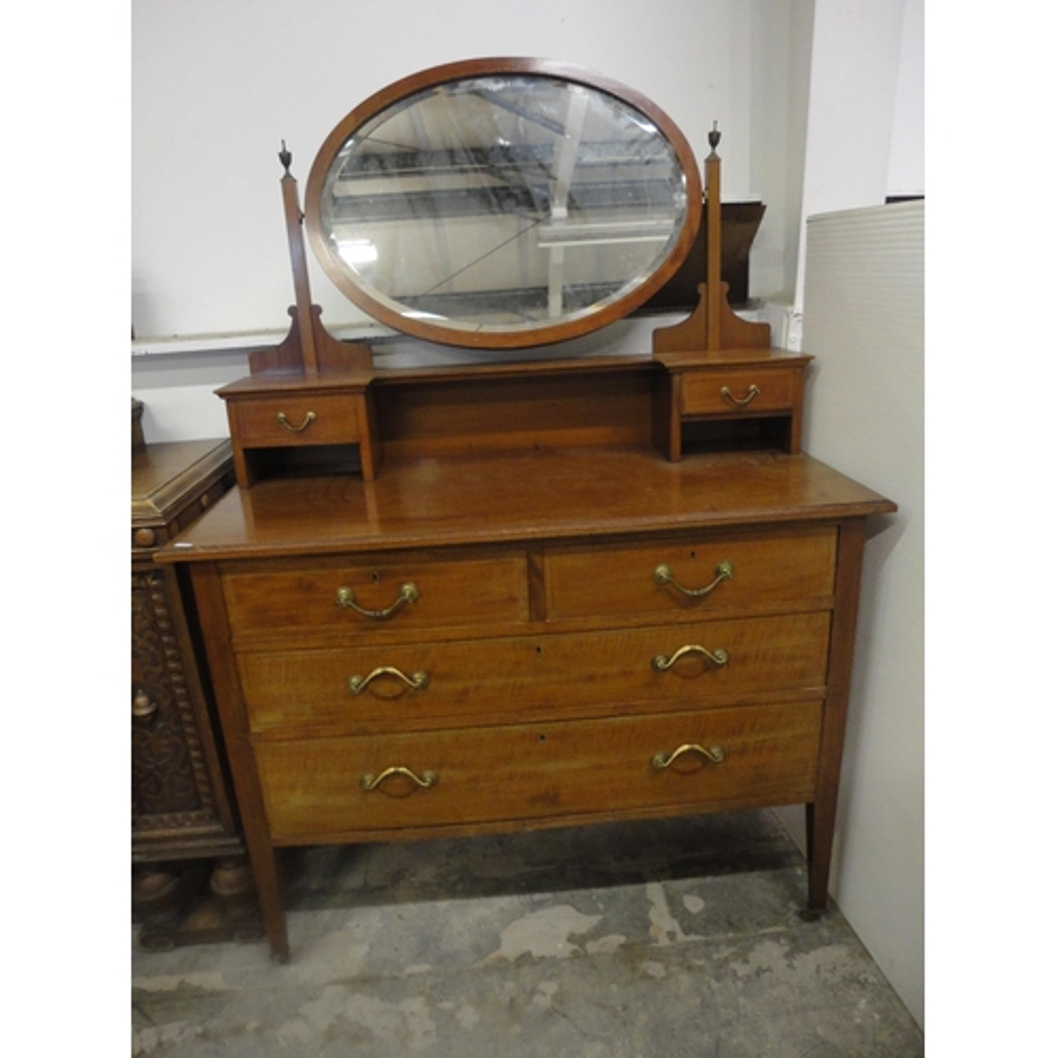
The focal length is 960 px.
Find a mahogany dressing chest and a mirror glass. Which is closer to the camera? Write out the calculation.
Mahogany dressing chest: pixel (519, 504), depth ≈ 159.0 cm
Mirror glass: pixel (504, 204), depth ≈ 176.8 cm
Compare the depths: 159.0 < 176.8
Closer: mahogany dressing chest
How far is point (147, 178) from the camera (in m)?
1.88
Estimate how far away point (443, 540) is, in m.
1.49
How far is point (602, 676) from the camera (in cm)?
159.6
